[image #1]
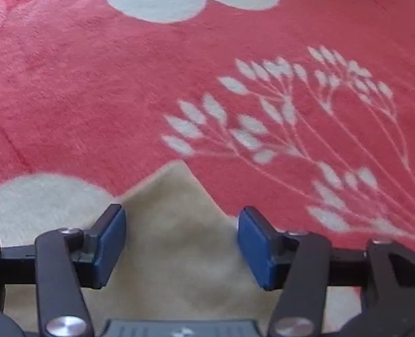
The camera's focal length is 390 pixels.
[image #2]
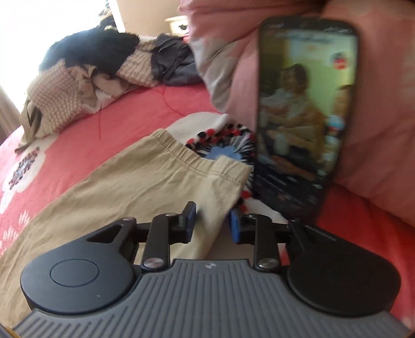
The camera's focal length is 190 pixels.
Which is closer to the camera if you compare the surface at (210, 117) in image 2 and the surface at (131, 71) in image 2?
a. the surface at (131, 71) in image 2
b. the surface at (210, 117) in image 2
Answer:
b.
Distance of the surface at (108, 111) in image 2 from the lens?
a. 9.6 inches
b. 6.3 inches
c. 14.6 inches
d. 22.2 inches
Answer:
c.
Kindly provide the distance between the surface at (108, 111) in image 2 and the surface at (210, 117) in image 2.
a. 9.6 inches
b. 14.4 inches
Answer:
a.
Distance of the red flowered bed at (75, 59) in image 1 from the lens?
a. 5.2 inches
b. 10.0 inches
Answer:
b.
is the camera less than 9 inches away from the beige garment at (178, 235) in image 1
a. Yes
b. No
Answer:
a.
